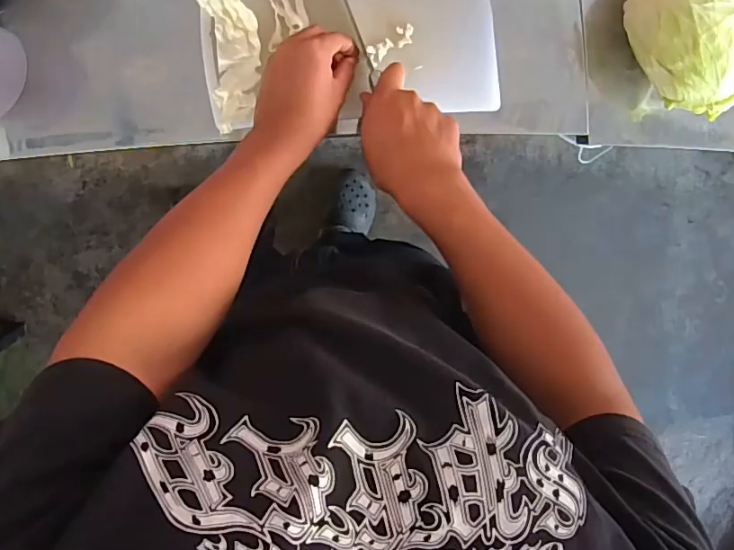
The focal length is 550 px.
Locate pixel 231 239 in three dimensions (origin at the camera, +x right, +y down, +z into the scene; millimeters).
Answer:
(-98, -26, 392)

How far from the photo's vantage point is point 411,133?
463 millimetres

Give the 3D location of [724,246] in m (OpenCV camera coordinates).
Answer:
(1.103, -0.065, 1.439)

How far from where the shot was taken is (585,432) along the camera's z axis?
14.16 inches

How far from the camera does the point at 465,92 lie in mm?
543

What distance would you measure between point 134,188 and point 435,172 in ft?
3.545

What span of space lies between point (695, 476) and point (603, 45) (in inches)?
67.51

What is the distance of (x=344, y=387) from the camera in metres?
0.302

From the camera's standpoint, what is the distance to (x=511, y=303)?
410 mm

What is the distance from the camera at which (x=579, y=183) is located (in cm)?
137.4

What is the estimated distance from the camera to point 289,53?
17.65 inches

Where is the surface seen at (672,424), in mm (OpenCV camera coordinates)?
(1010, 503, 1569)

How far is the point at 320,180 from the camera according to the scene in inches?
52.35

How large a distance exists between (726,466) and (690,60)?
1777mm

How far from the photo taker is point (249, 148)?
1.423 ft
